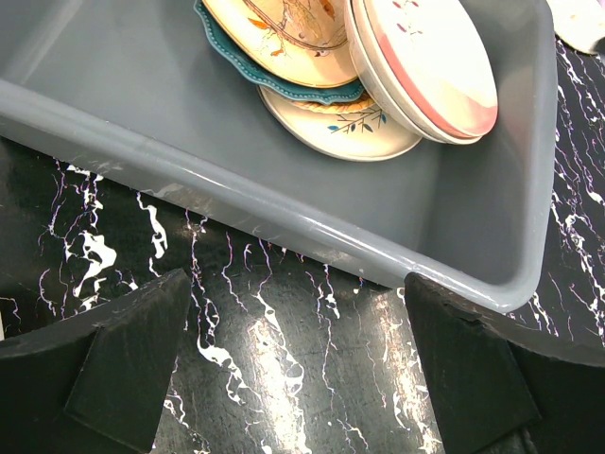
Operator: Align with the large grey plastic bin @ (116, 87): left or right?
Robot: Left
Operator: teleop check: sideways distance from claw to the cream-and-pink plate @ (431, 44)? A rough figure will do.
Robot: Right 5 inches
Operator: How far must the end effector move forward until its tips are level with the cream-and-pink plate @ (431, 44)? A rough figure will do.
Robot: Roughly 11 inches
Operator: How far in front of the end effector tip, along its axis, is the large grey plastic bin @ (116, 87)? A rough figure will do.
Robot: Roughly 11 inches
